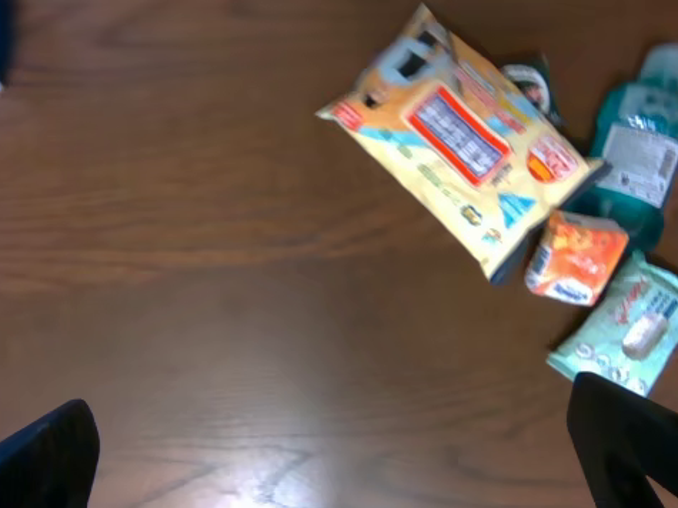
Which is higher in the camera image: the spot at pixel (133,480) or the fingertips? In the camera image, the fingertips appear higher than the spot at pixel (133,480).
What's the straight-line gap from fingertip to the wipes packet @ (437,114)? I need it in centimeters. 35 cm from the fingertips.
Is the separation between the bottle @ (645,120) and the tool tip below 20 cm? No.
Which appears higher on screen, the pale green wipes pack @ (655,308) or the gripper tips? In the photo, the pale green wipes pack @ (655,308) appears higher than the gripper tips.
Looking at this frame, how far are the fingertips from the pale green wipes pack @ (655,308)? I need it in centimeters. That's about 40 cm.
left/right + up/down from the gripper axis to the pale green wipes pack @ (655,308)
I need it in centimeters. You'd move 28 cm right and 13 cm down.
